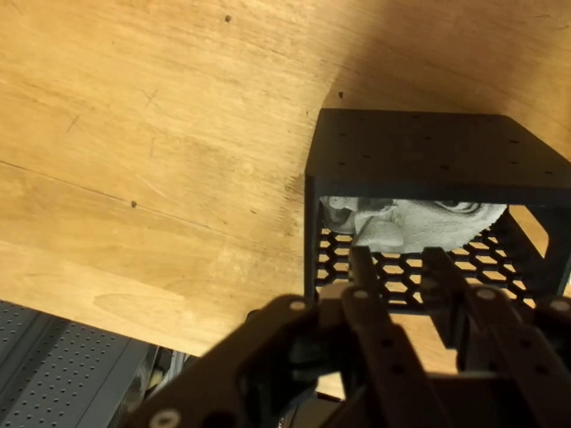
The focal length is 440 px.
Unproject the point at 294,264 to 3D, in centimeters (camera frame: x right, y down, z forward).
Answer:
(0.8, 4.5, 38.3)

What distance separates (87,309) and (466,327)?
1.310 feet

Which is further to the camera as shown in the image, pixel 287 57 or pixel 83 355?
pixel 83 355

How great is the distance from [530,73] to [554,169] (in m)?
0.123

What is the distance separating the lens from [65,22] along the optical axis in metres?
0.318

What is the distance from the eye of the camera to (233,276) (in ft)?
1.299

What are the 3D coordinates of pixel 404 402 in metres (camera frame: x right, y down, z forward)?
(0.021, 0.033, 0.075)

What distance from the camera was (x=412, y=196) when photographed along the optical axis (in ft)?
0.634

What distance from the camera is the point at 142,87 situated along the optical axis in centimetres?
33.1

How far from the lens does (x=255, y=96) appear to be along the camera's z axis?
0.322 m

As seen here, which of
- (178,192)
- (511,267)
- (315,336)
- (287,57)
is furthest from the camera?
(178,192)

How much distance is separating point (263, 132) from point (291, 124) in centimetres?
2.3

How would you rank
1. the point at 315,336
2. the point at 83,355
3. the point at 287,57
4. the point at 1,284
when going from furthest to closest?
the point at 83,355 → the point at 1,284 → the point at 287,57 → the point at 315,336

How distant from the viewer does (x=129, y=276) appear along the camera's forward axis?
41.0 cm

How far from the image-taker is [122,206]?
37.8cm

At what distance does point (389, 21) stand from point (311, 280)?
0.183m

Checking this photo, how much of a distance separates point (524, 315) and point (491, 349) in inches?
1.23

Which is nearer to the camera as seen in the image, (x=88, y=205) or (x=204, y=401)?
(x=204, y=401)

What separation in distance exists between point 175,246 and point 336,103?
0.188 m

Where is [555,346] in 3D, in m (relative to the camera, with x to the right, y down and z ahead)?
(0.071, 0.035, 0.110)

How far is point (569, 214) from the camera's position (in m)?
0.197

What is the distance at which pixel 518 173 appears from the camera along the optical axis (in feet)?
0.645

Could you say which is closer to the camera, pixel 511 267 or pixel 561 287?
pixel 561 287
